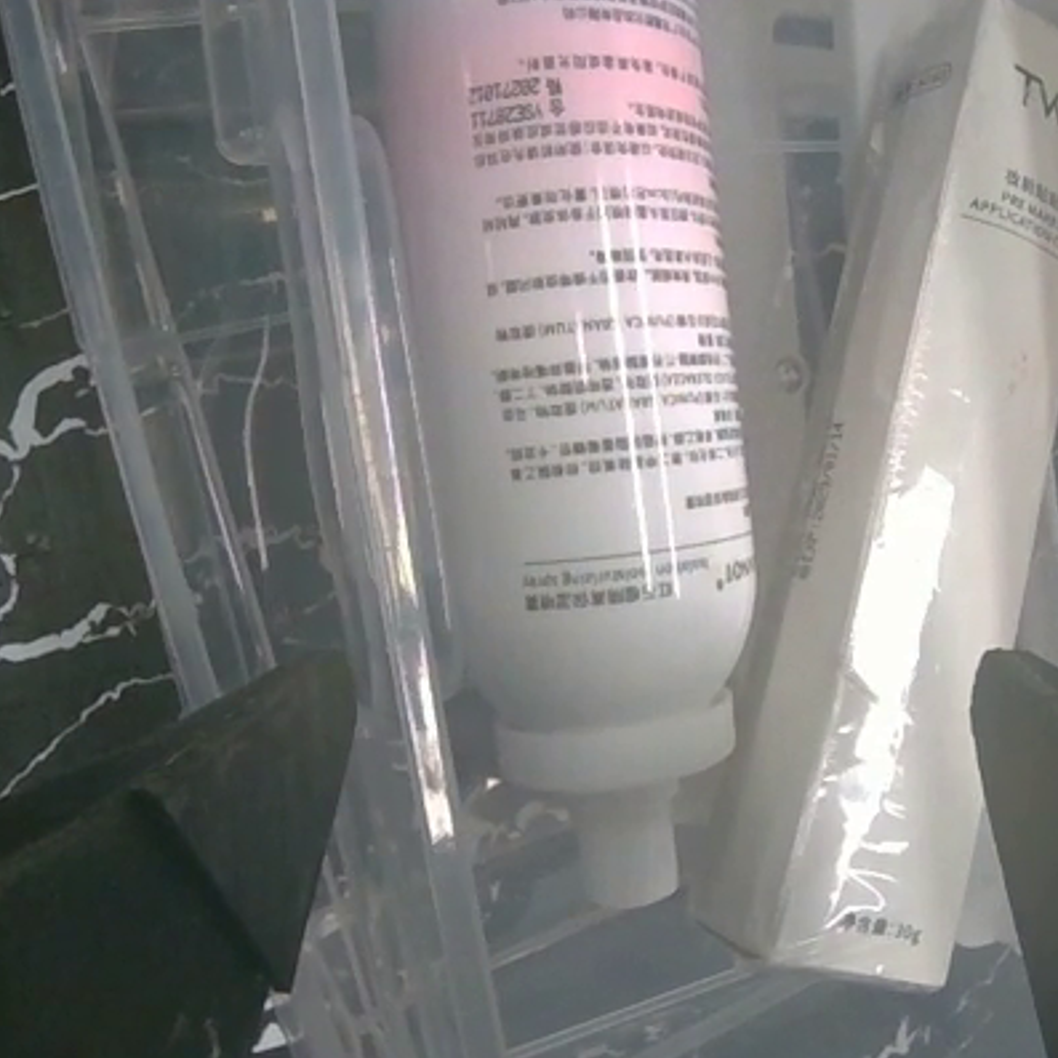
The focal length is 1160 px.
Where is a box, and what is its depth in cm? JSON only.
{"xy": [934, 465], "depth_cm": 19.0}
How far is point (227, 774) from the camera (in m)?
0.108
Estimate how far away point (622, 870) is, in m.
0.166
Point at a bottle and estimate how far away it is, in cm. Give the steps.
Pixel: (571, 329)
Opposite edges: (420, 401), (733, 368)
Span in pixels = √((733 − 420)² + (401 − 368)²) = 315 px
True span ≈ 4.3 cm
Depth = focal length × true span ÷ span in pixels = 1160 × 4.3 ÷ 315 = 15.8 cm
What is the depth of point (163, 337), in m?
0.288
